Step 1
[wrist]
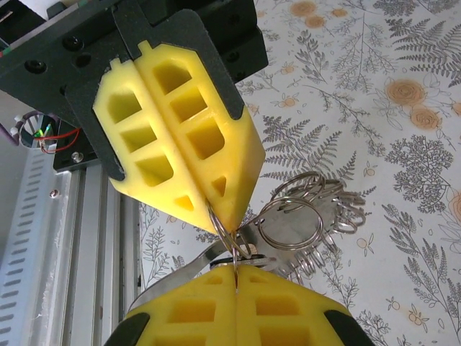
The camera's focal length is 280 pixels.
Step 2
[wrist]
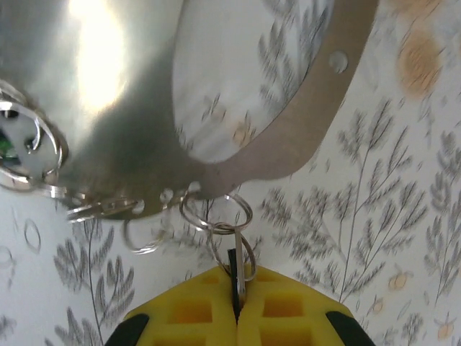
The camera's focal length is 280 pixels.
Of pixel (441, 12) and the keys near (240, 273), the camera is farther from pixel (441, 12).
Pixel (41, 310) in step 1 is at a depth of 264 mm.
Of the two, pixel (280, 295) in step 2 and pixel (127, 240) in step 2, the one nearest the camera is pixel (280, 295) in step 2.
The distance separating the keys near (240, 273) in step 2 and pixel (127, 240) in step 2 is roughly 50 mm.
